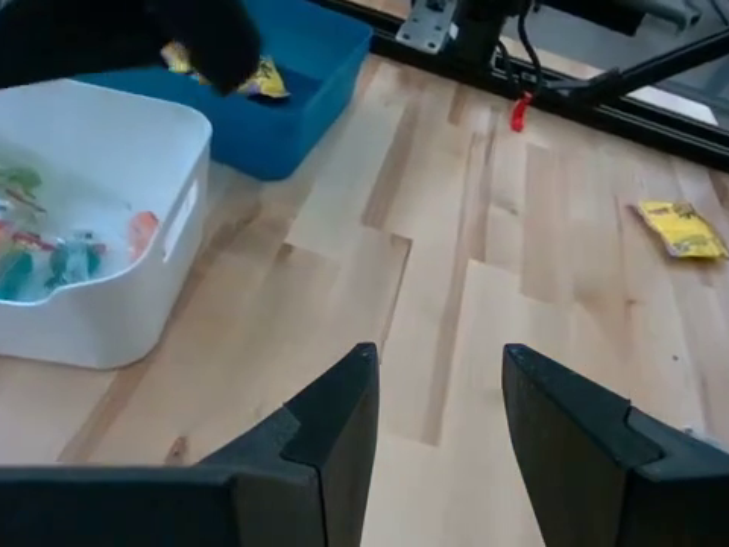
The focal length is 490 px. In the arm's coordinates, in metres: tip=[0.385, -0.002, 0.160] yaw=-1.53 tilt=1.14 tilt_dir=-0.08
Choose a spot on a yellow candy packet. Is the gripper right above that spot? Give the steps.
Yellow candy packet: at (691, 240)
Where the gripper would land: below the picture
Offset right in the picture ≈ 0.302 m
Offset up in the picture ≈ 0.275 m
Picture right, in the arm's axes = (cos(yaw), sin(yaw)) = (cos(-1.53), sin(-1.53)) = (0.041, -0.999)
Picture up, in the arm's axes = (-sin(yaw), cos(yaw)) = (0.999, 0.041)
Move = offset right · picture right + offset up · picture up = 0.302 · (0.041, -0.999) + 0.275 · (0.999, 0.041) = (0.287, -0.290) m
Goal = tip + move = (0.385, -0.002) + (0.287, -0.290) = (0.672, -0.292) m
Length of the move = √(0.287² + (-0.290)²) = 0.408 m
Lined up (within 0.02 m)? 0.408 ≥ 0.02, so no
